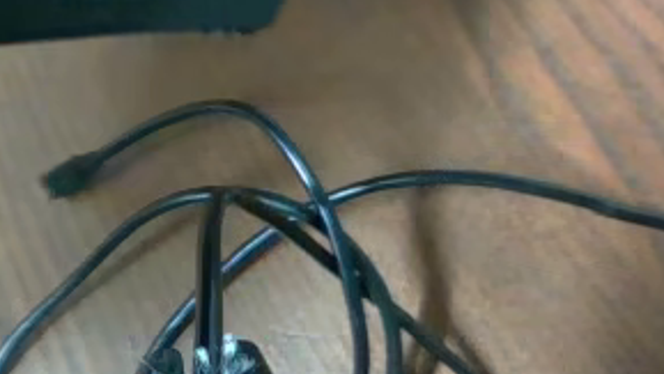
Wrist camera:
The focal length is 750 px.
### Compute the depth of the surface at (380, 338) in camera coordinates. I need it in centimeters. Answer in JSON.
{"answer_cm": 23.9}

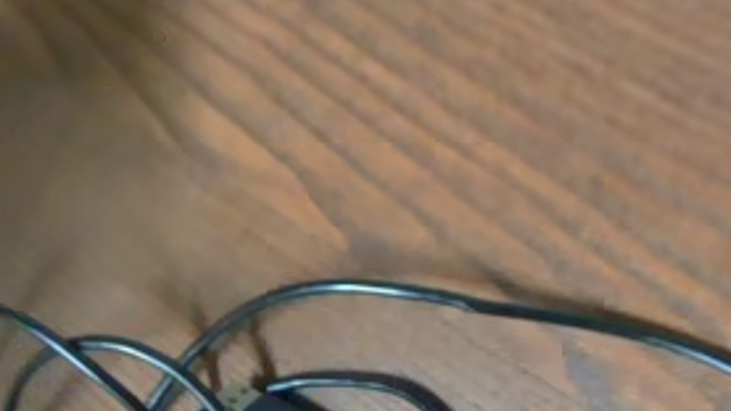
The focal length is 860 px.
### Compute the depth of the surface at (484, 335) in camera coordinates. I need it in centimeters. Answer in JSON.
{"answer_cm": 25.4}

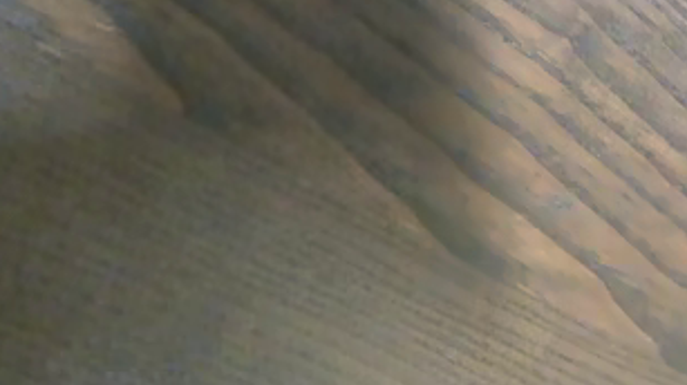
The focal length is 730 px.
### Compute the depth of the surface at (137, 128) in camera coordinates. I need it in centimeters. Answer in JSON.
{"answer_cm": 16.5}

